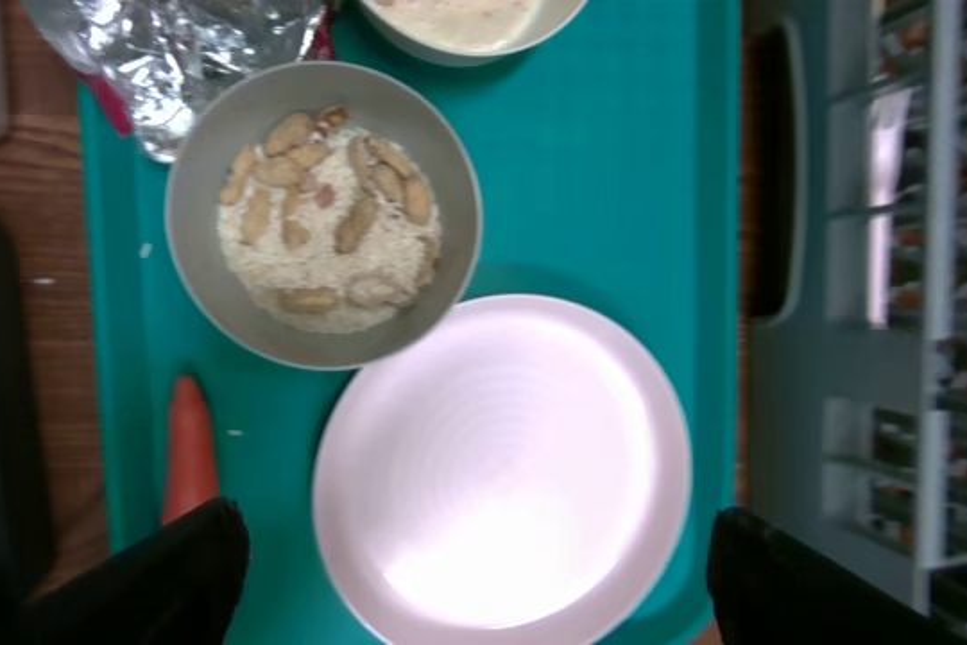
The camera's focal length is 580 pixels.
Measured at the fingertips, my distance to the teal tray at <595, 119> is 24.9 centimetres.
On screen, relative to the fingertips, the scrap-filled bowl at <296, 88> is higher.
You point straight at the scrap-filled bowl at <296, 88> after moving 7.2 centimetres to the left and 5.5 centimetres up.
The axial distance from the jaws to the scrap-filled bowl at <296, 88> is 17.7 centimetres.
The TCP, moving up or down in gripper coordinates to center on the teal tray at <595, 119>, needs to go 3.6 centimetres up.
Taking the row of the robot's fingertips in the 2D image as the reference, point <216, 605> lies below it.
